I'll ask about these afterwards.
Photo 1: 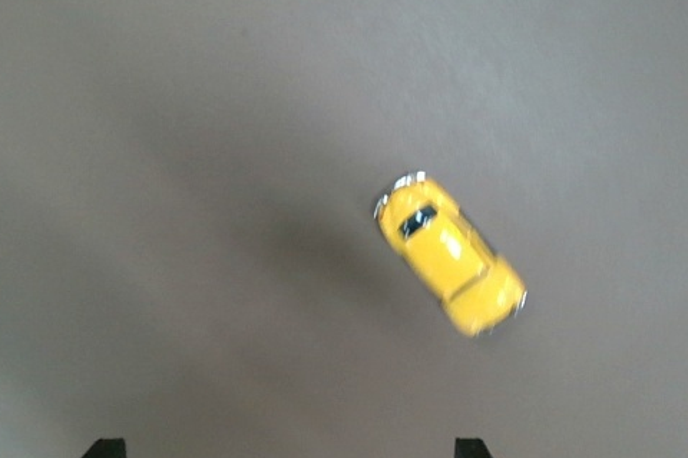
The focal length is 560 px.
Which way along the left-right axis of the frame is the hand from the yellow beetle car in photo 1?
left

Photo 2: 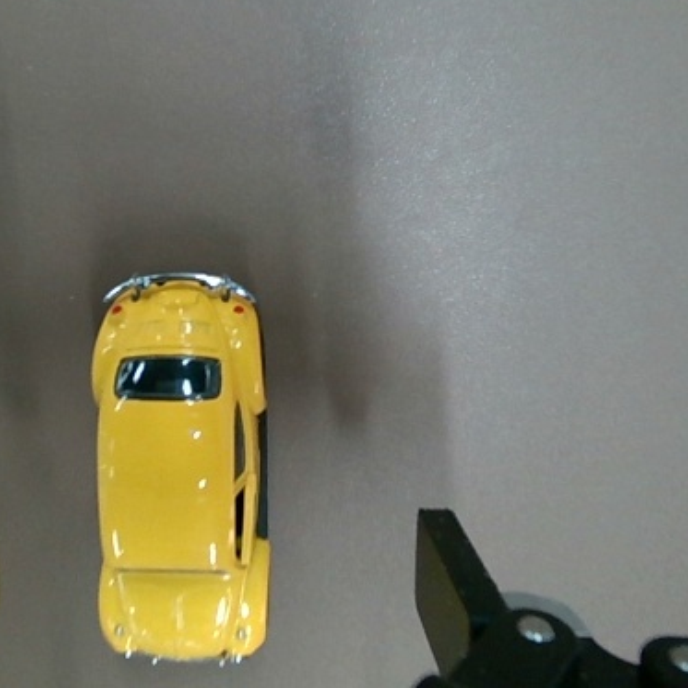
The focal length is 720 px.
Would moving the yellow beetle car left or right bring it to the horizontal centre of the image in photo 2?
right

